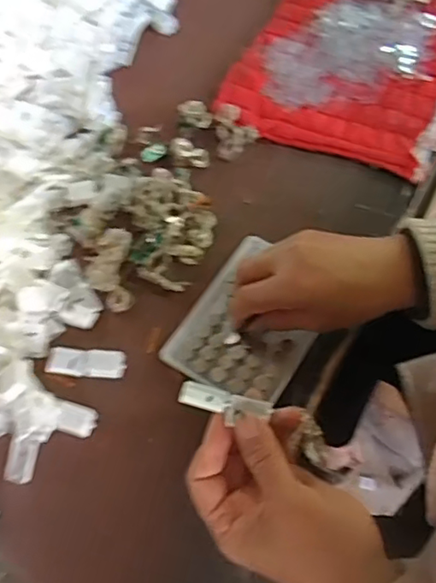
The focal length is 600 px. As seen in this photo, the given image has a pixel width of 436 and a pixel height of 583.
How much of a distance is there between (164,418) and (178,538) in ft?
0.28

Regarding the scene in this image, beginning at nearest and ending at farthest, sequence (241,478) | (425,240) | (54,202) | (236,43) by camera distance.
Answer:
(241,478) < (425,240) < (54,202) < (236,43)

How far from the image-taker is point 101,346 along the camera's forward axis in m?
0.49

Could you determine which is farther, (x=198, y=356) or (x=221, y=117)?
(x=221, y=117)

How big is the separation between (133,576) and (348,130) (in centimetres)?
41.4

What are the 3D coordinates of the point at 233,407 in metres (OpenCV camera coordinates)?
(0.010, 0.071, 0.374)

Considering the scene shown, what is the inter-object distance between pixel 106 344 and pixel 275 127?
0.845 ft

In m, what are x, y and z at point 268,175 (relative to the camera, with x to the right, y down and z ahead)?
(0.048, -0.108, 0.551)

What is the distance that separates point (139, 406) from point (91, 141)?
0.26 meters

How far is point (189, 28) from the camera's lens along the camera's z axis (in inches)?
26.01

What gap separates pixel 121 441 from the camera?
457 mm

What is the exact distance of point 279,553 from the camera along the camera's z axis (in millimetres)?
330

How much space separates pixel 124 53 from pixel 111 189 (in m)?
0.19

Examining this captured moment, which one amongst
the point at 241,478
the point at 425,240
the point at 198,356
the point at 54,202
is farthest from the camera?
the point at 54,202

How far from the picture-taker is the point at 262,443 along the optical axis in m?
0.36

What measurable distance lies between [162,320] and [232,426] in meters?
0.14

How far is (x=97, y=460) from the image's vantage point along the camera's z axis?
0.45 m

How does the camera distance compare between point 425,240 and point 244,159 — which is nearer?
point 425,240

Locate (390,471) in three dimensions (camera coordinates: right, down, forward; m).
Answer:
(0.313, 0.322, 1.090)

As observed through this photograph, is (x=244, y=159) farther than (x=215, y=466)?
Yes

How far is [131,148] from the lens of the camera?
570mm

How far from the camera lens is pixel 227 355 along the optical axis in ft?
1.52

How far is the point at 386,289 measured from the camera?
16.01 inches
